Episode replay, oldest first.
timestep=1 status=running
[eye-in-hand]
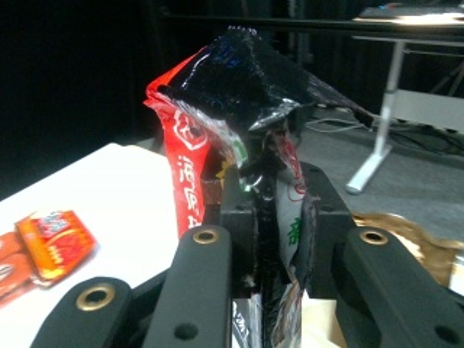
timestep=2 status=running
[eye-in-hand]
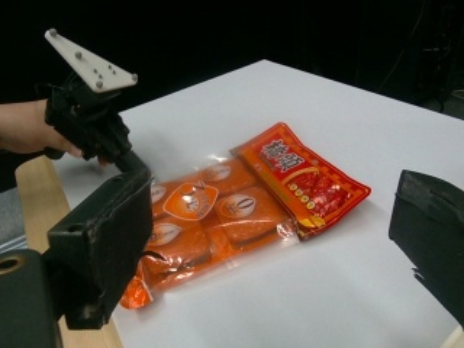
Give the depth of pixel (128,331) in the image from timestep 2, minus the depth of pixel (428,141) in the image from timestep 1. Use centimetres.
-154.3 centimeters
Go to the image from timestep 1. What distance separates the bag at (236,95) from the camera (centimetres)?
8.9 centimeters
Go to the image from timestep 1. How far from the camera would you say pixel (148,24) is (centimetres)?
145.4 centimeters
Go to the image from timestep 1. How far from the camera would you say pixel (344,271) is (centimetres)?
7.7 centimeters
